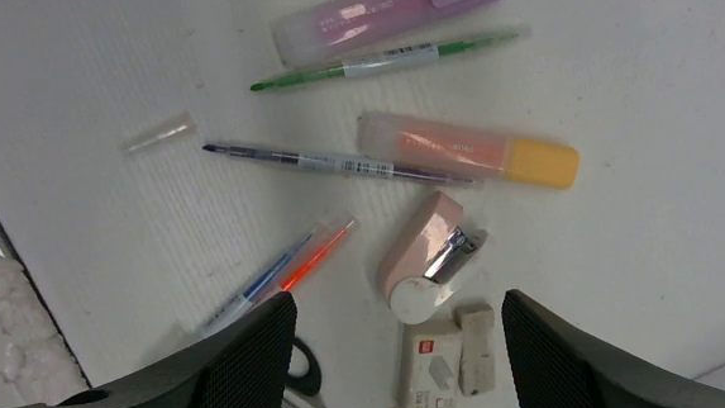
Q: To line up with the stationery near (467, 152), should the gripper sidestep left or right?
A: right
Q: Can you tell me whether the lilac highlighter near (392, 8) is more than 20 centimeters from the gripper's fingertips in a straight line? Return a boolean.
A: false
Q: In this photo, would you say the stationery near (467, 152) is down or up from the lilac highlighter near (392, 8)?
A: down
